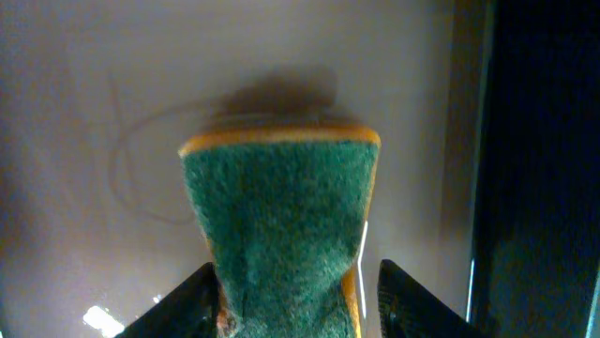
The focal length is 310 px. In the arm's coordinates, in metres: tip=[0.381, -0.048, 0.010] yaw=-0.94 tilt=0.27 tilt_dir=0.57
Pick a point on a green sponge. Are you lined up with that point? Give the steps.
Green sponge: pixel (280, 216)
Spot straight below the gripper: (297, 277)
Error right in the picture ≈ -0.005 m
Error up in the picture ≈ 0.024 m
Picture right, in the arm's axes = (cos(yaw), sin(yaw)) = (cos(-0.94), sin(-0.94)) = (0.590, -0.808)
Picture up, in the arm's axes = (-sin(yaw), cos(yaw)) = (0.808, 0.590)
Move = error right × picture right + error up × picture up = -0.005 × (0.590, -0.808) + 0.024 × (0.808, 0.590) = (0.016, 0.018) m
Goal = tip + move = (0.381, -0.048) + (0.016, 0.018) = (0.397, -0.030) m
Length of the move = √(0.016² + 0.018²) = 0.024 m
Lined up (within 0.02 m)? 0.024 ≥ 0.02, so no
